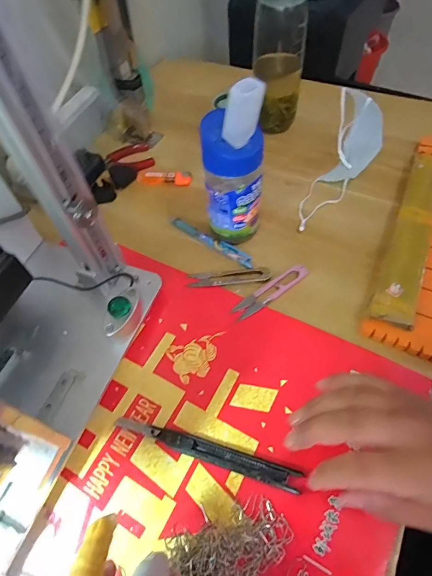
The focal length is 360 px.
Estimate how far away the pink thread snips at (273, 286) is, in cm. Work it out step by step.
Edge pixels: (236, 320), (308, 271)
Physical size across the line of sight ≈ 10.1 cm
Size in pixels = √((308 - 236)² + (320 - 271)²) = 87 px
Depth = focal length · physical size / size in pixels = 360 · 10.1 / 87 = 41.8 cm
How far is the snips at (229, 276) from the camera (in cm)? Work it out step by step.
Edge pixels: (188, 283), (271, 274)
Physical size across the line of sight ≈ 10.1 cm
Size in pixels = √((271 - 188)² + (283 - 274)²) = 83 px
Depth = focal length · physical size / size in pixels = 360 · 10.1 / 83 = 43.8 cm
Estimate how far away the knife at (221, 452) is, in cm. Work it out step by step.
Edge pixels: (118, 418), (303, 485)
Physical size across the line of sight ≈ 17.8 cm
Size in pixels = √((303 - 118)² + (485 - 418)²) = 197 px
Depth = focal length · physical size / size in pixels = 360 · 17.8 / 197 = 32.5 cm
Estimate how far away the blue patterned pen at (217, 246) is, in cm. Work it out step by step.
Edge pixels: (172, 220), (254, 266)
Physical size across the line of sight ≈ 12.1 cm
Size in pixels = √((254 - 172)² + (266 - 220)²) = 94 px
Depth = focal length · physical size / size in pixels = 360 · 12.1 / 94 = 46.3 cm
